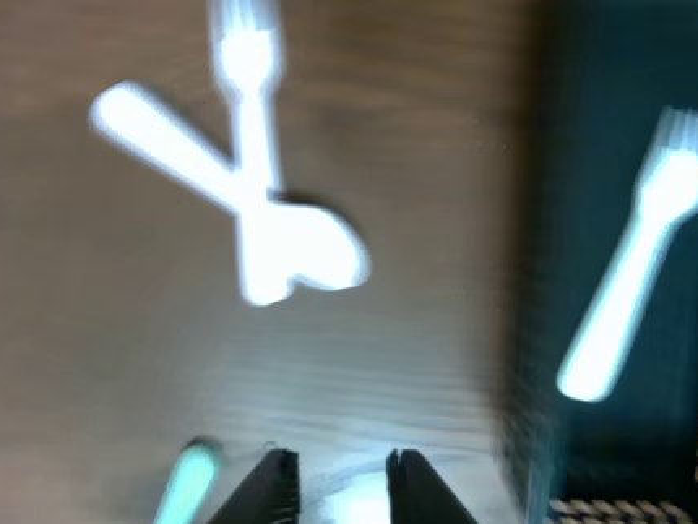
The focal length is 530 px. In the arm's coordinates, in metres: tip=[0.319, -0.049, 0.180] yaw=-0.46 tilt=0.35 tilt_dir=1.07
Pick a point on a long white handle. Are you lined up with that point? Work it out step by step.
Long white handle: at (594, 362)
Spot straight below the gripper: (328, 317)
Error right in the image ≈ 0.147 m
Error up in the image ≈ -0.023 m
Image right, in the arm's axes = (cos(yaw), sin(yaw)) = (cos(-0.46), sin(-0.46)) = (0.896, -0.444)
Image up, in the arm's axes = (-sin(yaw), cos(yaw)) = (0.444, 0.896)
Move = error right × image right + error up × image up = 0.147 × (0.896, -0.444) + (-0.023) × (0.444, 0.896) = (0.121, -0.086) m
New position = tip + move = (0.319, -0.049) + (0.121, -0.086) = (0.440, -0.135) m
Distance to move = √(0.121² + (-0.086)²) = 0.148 m
Lined up (within 0.02 m)? 0.148 ≥ 0.02, so no
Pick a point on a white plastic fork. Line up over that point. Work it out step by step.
White plastic fork: at (680, 172)
Spot straight below the gripper: (328, 317)
Error right in the image ≈ 0.181 m
Error up in the image ≈ 0.078 m
Image right, in the arm's axes = (cos(yaw), sin(yaw)) = (cos(-0.46), sin(-0.46)) = (0.896, -0.444)
Image up, in the arm's axes = (-sin(yaw), cos(yaw)) = (0.444, 0.896)
Move = error right × image right + error up × image up = 0.181 × (0.896, -0.444) + 0.078 × (0.444, 0.896) = (0.197, -0.010) m
New position = tip + move = (0.319, -0.049) + (0.197, -0.010) = (0.516, -0.059) m
Distance to move = √(0.197² + (-0.010)²) = 0.197 m
Lined up to begin with (within 0.02 m)? 0.197 ≥ 0.02, so no
